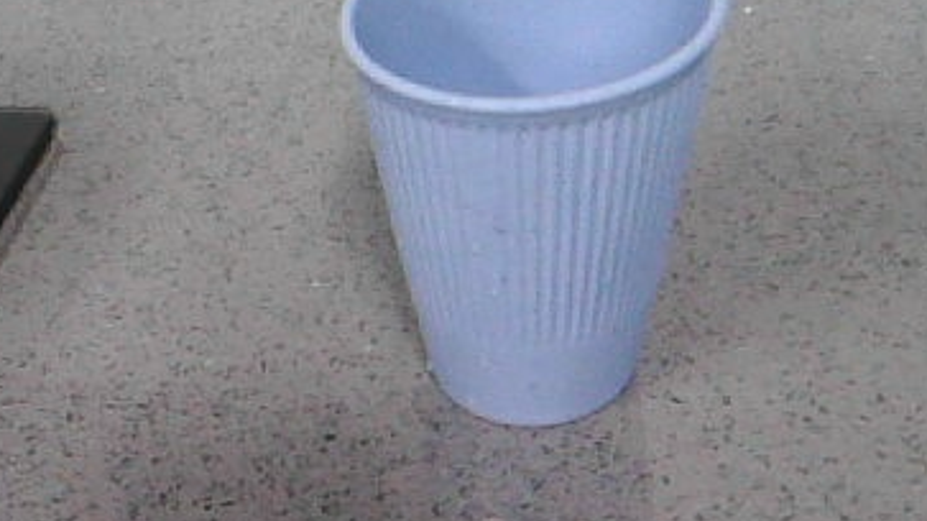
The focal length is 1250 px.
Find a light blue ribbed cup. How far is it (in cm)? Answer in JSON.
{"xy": [529, 49], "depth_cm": 31.5}
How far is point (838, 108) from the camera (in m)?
0.413
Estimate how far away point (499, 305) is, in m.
0.290
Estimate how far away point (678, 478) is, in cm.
31.1
